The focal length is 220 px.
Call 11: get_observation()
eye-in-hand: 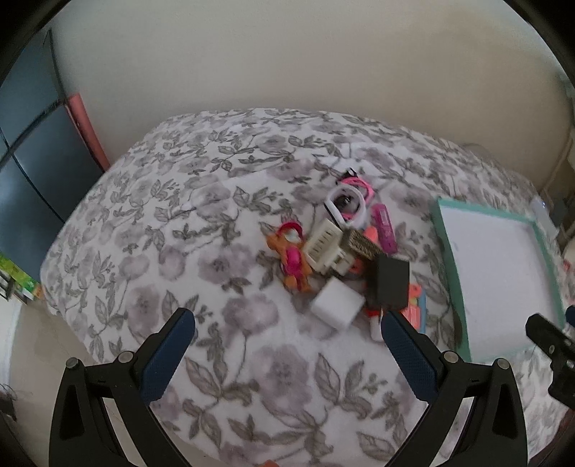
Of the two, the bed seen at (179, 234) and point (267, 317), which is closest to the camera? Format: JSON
{"result": "point (267, 317)"}
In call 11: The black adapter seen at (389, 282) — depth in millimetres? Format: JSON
{"result_mm": 189}
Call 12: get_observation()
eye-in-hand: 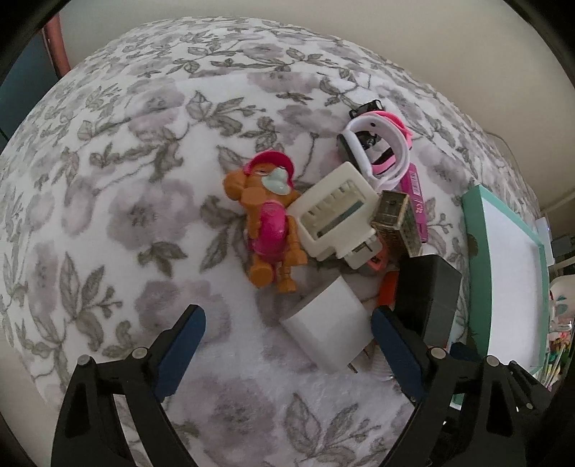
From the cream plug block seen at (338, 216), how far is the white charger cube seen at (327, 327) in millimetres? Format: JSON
{"result_mm": 60}
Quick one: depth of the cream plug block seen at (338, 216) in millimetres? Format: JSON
{"result_mm": 116}
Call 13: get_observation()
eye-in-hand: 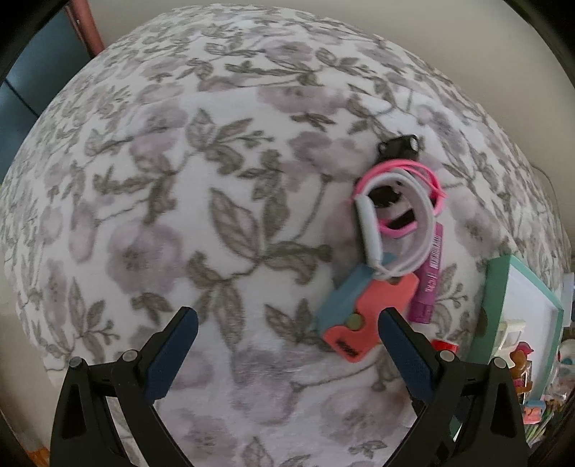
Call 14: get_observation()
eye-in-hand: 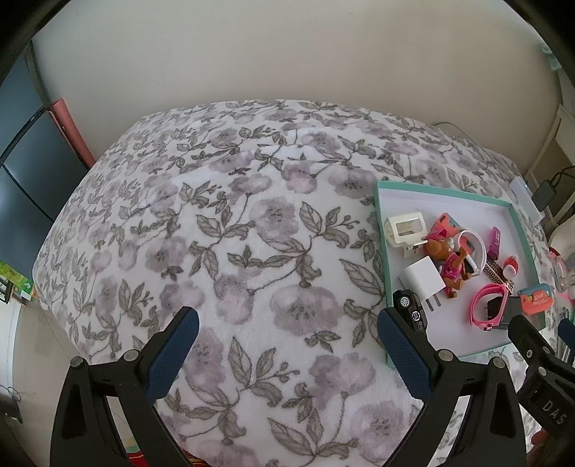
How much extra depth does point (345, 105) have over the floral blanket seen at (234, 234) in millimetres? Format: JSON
{"result_mm": 155}
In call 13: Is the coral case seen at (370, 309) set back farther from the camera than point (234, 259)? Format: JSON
{"result": false}
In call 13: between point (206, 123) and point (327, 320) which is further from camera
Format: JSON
{"result": "point (206, 123)"}
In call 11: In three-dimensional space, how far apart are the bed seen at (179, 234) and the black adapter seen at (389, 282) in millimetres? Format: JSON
{"result_mm": 289}
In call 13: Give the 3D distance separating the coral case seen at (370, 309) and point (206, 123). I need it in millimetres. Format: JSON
{"result_mm": 189}
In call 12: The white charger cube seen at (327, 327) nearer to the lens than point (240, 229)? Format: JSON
{"result": true}
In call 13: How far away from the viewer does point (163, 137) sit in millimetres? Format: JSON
{"result_mm": 157}
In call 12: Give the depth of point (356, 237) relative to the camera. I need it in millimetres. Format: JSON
{"result_mm": 104}
